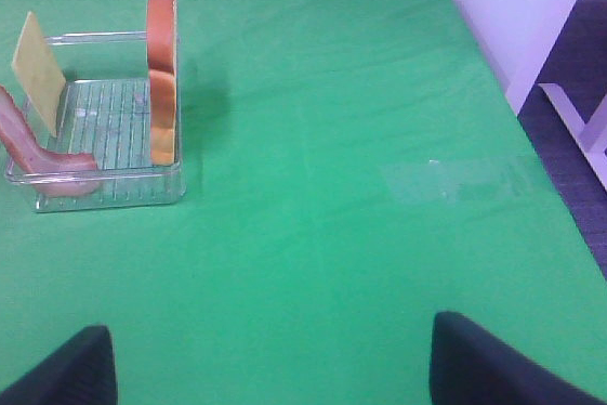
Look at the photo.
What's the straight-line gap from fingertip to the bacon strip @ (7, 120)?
That's about 14.6in.

